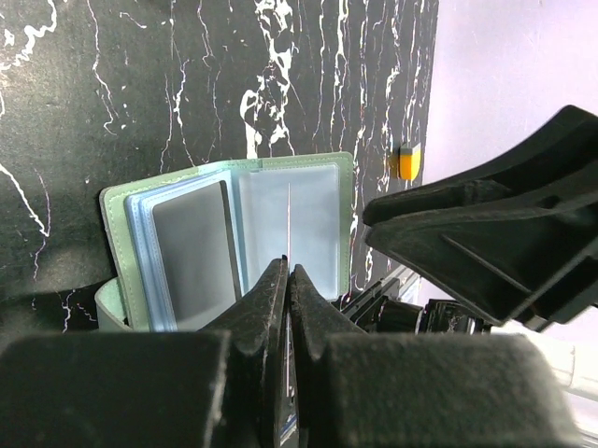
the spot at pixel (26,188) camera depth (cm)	13.2
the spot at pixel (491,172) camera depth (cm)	19.1
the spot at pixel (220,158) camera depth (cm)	21.8
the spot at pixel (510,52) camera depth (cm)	62.5
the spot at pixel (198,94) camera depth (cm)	19.7
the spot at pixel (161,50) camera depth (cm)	17.3
